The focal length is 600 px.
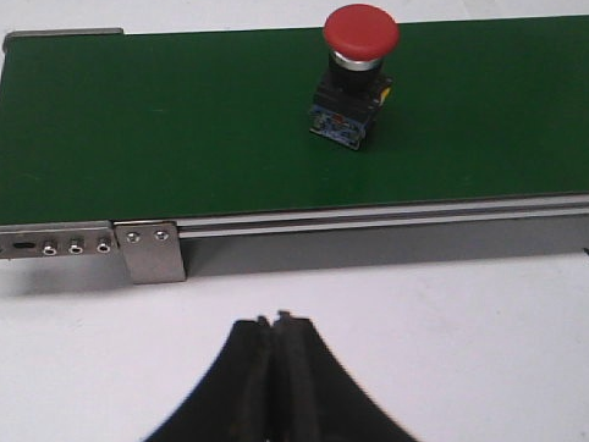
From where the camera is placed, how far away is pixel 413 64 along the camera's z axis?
40.1 centimetres

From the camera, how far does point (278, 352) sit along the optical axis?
0.11 metres

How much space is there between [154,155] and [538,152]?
0.23 metres

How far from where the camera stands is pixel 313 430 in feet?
0.26

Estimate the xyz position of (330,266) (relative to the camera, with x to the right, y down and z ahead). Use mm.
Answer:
(24, 30, 395)

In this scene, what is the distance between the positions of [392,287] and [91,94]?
0.744 ft

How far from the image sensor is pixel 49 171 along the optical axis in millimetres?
337

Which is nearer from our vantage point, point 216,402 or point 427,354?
point 216,402

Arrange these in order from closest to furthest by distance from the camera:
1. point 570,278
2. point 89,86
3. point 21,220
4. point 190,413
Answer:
1. point 190,413
2. point 21,220
3. point 89,86
4. point 570,278

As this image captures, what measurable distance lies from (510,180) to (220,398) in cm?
30.3

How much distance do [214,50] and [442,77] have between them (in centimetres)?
15.1

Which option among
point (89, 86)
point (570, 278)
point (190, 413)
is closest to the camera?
point (190, 413)

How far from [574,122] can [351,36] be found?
0.17 m

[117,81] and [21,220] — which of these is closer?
[21,220]

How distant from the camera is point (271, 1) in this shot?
1.756ft

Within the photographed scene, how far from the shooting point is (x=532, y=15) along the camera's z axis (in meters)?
0.55

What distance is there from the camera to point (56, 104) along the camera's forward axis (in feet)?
1.20

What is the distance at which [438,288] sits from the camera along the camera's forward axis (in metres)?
0.39

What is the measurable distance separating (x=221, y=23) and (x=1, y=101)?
0.705 ft

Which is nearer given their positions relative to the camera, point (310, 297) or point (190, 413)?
point (190, 413)

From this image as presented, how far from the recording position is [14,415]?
33.2 cm

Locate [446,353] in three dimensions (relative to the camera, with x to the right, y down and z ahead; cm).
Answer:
(9.2, 8.0, 36.8)

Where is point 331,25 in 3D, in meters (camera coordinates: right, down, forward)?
(0.019, -0.099, 0.303)
